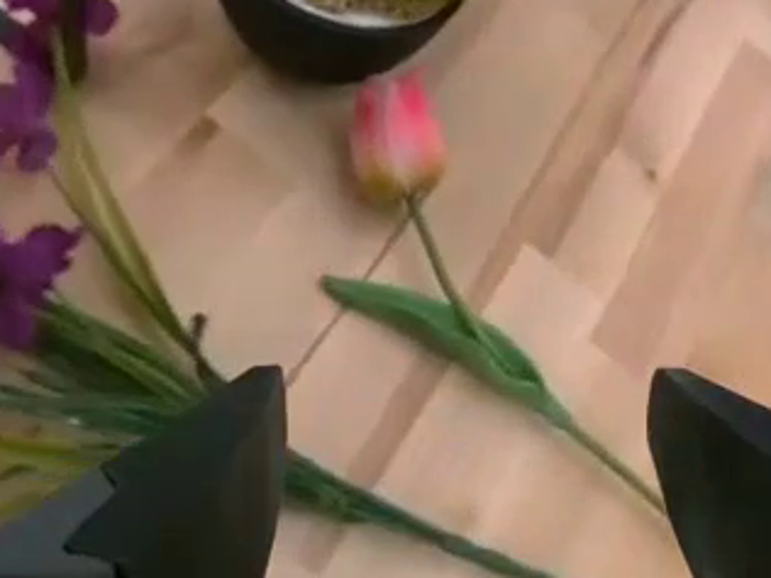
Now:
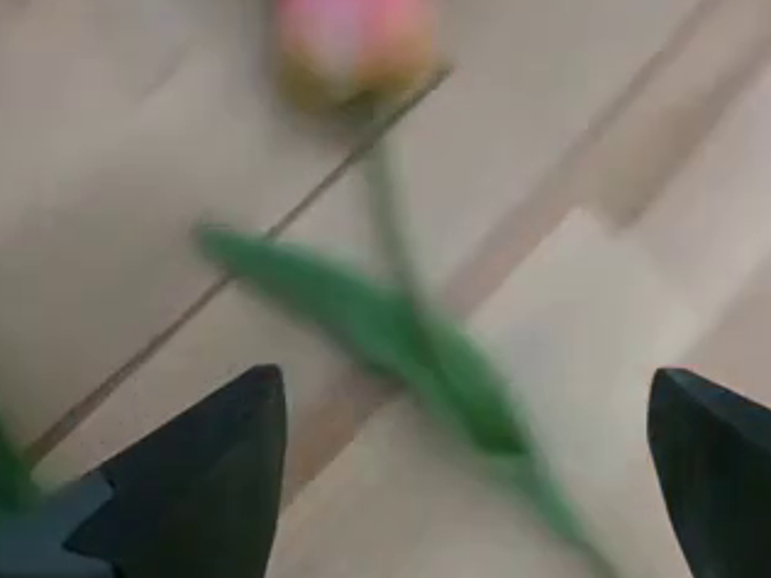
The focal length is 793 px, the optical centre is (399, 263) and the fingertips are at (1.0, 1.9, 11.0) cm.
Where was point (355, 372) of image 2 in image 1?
[428, 352]
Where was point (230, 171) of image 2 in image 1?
[334, 244]
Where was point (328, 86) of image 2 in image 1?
[396, 187]
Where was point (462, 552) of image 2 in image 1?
[508, 445]
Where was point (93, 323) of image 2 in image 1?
[276, 338]
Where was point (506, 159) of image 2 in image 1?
[483, 221]
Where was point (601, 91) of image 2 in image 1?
[522, 179]
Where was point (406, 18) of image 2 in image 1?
[430, 147]
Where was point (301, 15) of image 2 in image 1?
[375, 151]
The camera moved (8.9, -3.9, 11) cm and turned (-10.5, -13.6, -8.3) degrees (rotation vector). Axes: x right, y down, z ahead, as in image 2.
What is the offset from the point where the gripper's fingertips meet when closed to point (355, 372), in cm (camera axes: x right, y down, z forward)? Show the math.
Match in image 1: (428, 352)
Lens distortion: small
With the camera's turn undone = (428, 352) rotated by (10.5, 13.6, 8.3) degrees = (618, 224)
Disparity in x = 618 − 355 = 263 px
Pixels from centre = 618 − 399 = 219 px
Depth = (focal length × move right − pixels from centre × move ahead) ÷ disparity = (793 × 8.9 − 219 × 11) ÷ 263 = (7057.7 − 2409) ÷ 263 = 4648.7 ÷ 263 = 17.7 cm
Right of the camera = (x − centre x) × depth ÷ focal length = (355 − 399) × 17.7 ÷ 793 = -1.0 cm
Down from the camera = (y − centre y) × depth ÷ focal length = (372 − 263) × 17.7 ÷ 793 = 2.4 cm
Offset = (right, down, depth) − fingertips = (-1.0, 2.4, 17.7) − (1.0, 1.9, 11.0) = (-2.0, 0.5, 6.7) cm
Between the fingers? no
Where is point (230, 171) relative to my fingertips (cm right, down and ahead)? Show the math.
Match in image 1: (334, 244)
Lens distortion: small
With the camera's turn undone = (334, 244) rotated by (10.5, 13.6, 8.3) degrees = (538, 100)
Disparity in x = 538 − 230 = 308 px
Pixels from centre = 538 − 399 = 139 px
Depth = (focal length × move right − pixels from centre × move ahead) ÷ disparity = (793 × 8.9 − 139 × 11) ÷ 308 = (7057.7 − 1529) ÷ 308 = 5528.7 ÷ 308 = 18.0 cm
Right of the camera = (x − centre x) × depth ÷ focal length = (230 − 399) × 18.0 ÷ 793 = -3.8 cm
Down from the camera = (y − centre y) × depth ÷ focal length = (171 − 263) × 18.0 ÷ 793 = -2.1 cm
Offset = (right, down, depth) − fingertips = (-3.8, -2.1, 18.0) − (1.0, 1.9, 11.0) = (-4.8, -4.0, 7.0) cm
Between the fingers? no
